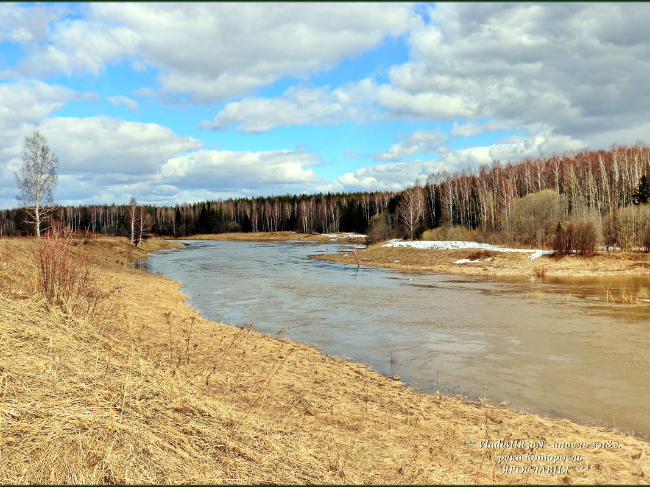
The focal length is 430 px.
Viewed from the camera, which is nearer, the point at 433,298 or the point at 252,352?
the point at 252,352

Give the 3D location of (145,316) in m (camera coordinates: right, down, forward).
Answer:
(-6.40, 2.61, 15.32)

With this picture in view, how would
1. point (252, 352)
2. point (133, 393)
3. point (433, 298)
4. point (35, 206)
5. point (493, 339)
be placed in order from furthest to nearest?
point (35, 206), point (433, 298), point (493, 339), point (252, 352), point (133, 393)

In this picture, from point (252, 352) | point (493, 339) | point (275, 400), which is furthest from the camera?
point (493, 339)

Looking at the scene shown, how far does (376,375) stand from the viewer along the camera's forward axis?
1067 cm

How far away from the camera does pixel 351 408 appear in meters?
7.96

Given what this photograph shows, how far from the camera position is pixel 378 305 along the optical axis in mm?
21287

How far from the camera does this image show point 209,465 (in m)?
4.66

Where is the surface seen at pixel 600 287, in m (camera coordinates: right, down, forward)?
(16.52, 2.62, 25.38)

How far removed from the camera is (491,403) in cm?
897

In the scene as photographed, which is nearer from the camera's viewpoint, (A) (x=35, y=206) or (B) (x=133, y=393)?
(B) (x=133, y=393)

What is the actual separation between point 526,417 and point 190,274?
3074 cm

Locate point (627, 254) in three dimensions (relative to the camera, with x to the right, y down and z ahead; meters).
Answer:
(23.62, 0.89, 33.12)

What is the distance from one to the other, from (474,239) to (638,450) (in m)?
49.3

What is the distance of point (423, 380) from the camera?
10500 millimetres

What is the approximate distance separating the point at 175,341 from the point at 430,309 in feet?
40.1

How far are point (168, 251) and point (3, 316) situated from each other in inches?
2518

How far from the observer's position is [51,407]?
5171mm

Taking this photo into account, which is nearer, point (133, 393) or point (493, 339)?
point (133, 393)

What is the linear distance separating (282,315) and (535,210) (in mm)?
37290

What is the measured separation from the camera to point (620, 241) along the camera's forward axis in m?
35.6

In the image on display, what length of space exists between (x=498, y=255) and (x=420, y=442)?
34442mm

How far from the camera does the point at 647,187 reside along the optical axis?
170 ft
